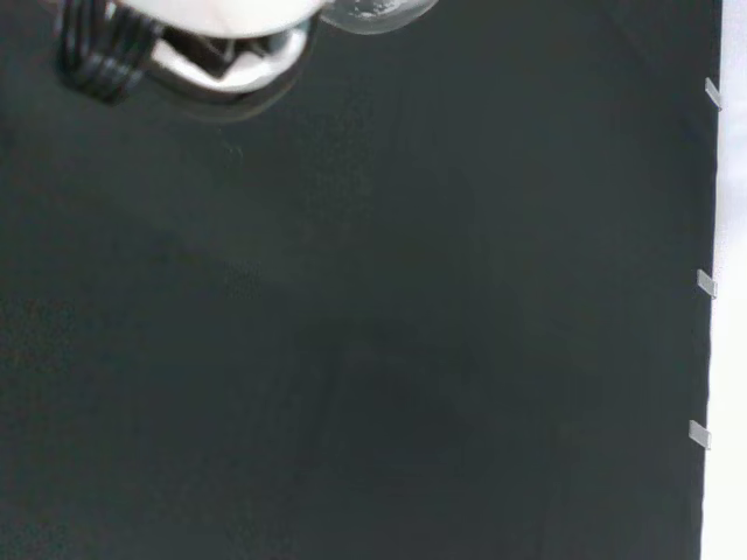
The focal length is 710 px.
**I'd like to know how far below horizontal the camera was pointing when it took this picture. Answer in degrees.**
46

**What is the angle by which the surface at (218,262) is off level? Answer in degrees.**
0

